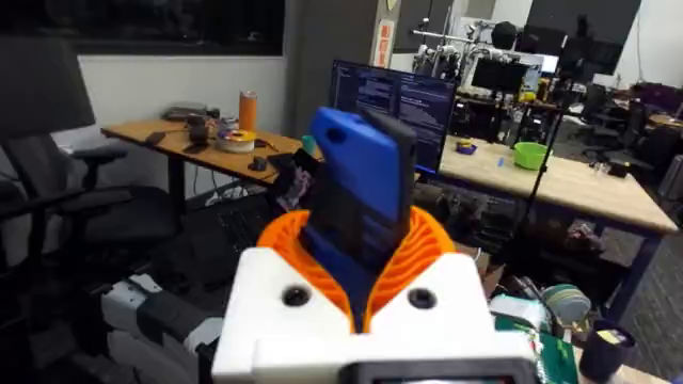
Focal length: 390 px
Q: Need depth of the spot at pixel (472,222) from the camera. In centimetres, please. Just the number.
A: 262.9
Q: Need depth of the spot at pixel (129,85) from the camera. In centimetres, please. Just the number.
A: 213.9
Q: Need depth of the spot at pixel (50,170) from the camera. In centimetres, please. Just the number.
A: 157.5
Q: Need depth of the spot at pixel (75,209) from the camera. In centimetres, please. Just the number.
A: 136.8
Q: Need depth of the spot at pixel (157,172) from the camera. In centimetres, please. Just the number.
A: 248.2
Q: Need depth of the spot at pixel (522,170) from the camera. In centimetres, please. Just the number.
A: 226.9
